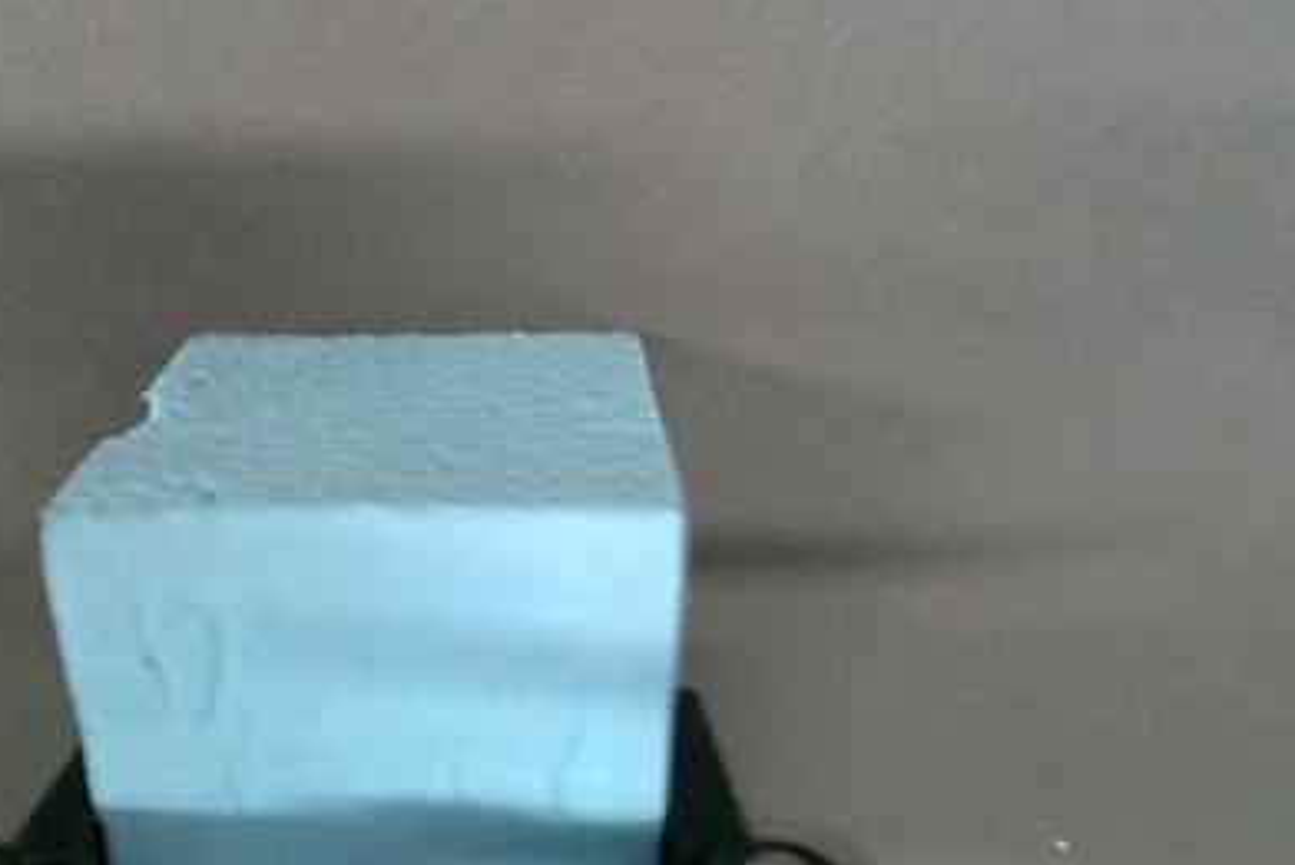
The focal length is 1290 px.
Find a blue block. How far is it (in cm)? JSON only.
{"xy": [369, 584], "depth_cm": 11.2}
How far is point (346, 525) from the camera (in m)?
0.11
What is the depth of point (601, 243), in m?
0.17
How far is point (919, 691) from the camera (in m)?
0.18
